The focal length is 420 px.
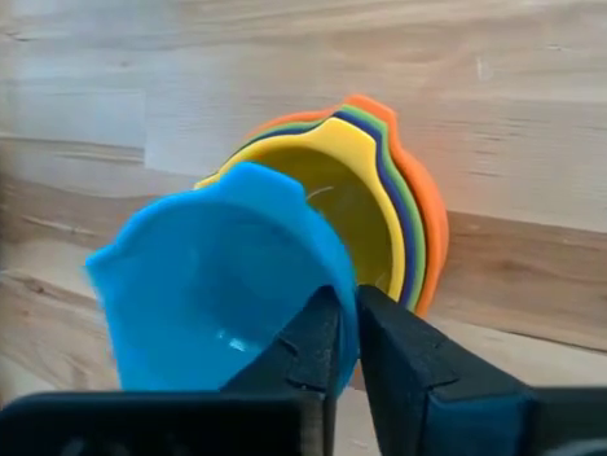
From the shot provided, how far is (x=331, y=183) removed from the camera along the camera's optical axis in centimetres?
13.1

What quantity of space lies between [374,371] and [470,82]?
0.122 meters

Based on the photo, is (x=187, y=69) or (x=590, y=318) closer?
(x=590, y=318)

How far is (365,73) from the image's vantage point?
0.176 meters

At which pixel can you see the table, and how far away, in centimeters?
(562, 113), 14.6 centimeters

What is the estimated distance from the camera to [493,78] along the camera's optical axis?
0.155 m

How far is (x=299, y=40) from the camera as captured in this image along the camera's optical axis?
189 millimetres

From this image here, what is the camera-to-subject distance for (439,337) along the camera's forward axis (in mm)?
75

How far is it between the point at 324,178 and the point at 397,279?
0.126 feet

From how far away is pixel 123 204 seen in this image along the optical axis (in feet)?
0.830

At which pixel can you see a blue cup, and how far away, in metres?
(218, 297), 0.118 metres

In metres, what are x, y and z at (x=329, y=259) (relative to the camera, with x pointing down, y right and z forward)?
(0.007, 0.006, 0.093)

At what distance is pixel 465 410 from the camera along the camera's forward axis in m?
0.048

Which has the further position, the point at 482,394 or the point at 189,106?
the point at 189,106

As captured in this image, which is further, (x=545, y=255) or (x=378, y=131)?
(x=545, y=255)

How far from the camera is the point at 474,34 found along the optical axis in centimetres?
15.6

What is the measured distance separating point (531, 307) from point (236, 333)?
0.366 ft

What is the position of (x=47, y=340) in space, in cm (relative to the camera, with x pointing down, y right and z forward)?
(8.1, -18.6, 30.5)

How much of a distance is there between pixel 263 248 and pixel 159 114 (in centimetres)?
15.4
